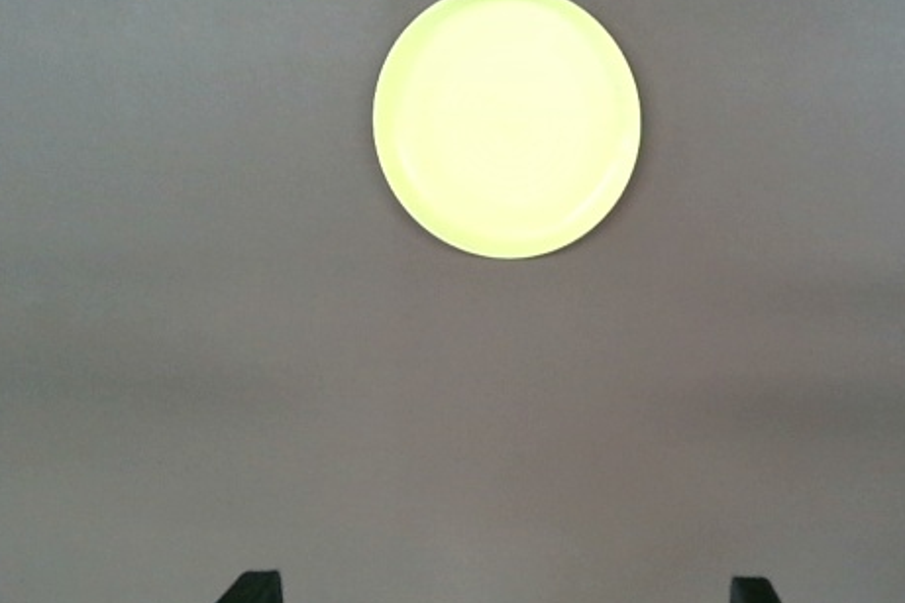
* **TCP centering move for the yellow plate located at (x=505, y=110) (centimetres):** left by 2.7; up by 16.3
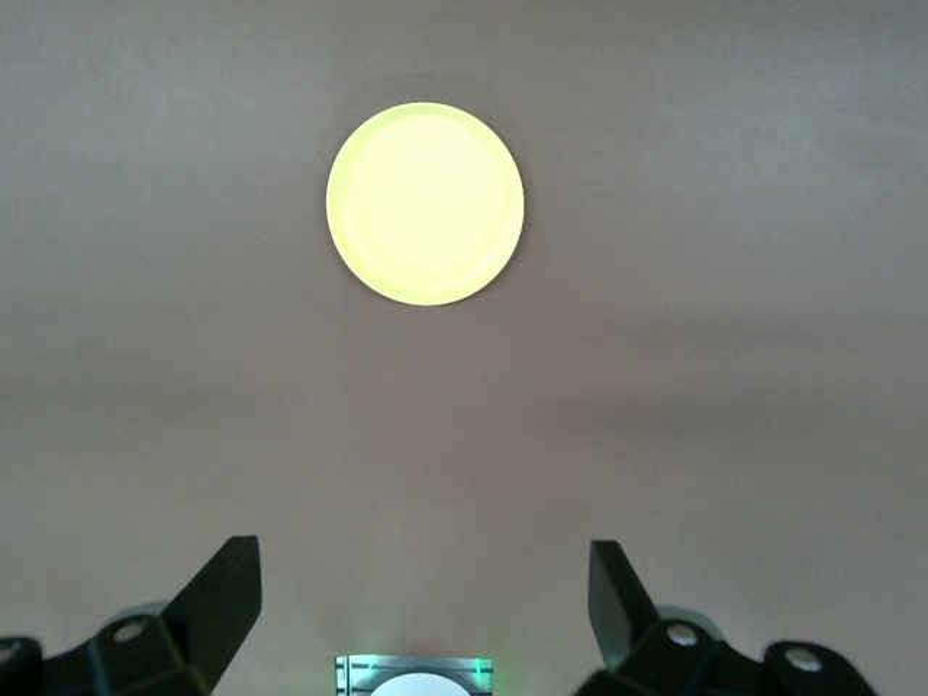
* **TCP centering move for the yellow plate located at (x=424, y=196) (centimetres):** left by 2.7; up by 16.3
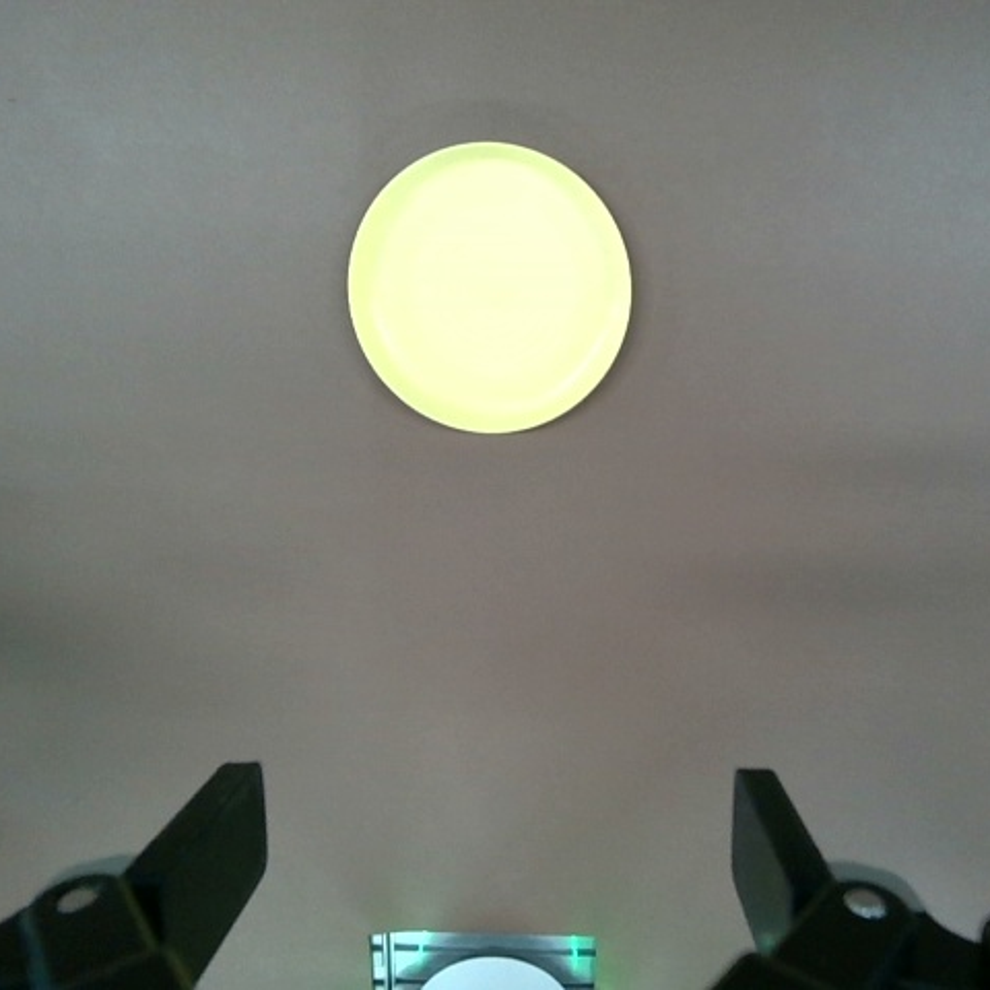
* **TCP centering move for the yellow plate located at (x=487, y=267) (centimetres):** left by 3.4; up by 17.0
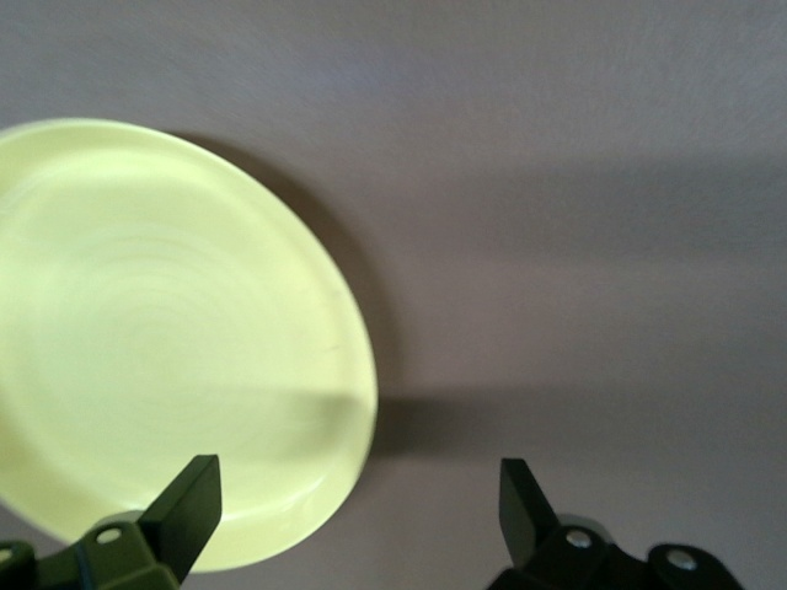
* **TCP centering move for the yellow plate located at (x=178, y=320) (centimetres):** left by 7.4; up by 4.8
